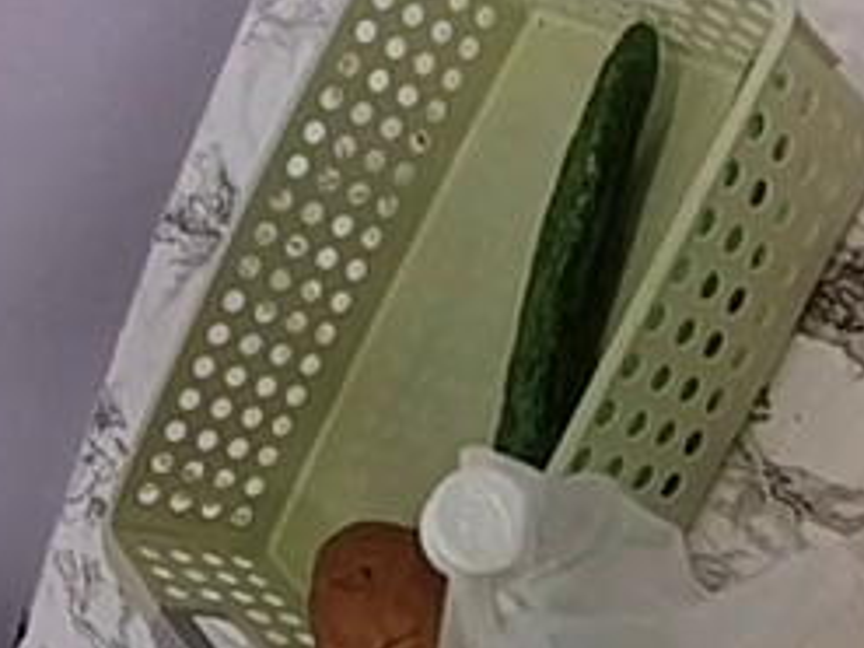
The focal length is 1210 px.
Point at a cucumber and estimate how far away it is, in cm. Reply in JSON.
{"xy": [578, 260], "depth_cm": 41.7}
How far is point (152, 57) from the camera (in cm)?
72.2
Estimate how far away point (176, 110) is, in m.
0.745
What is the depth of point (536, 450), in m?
0.409
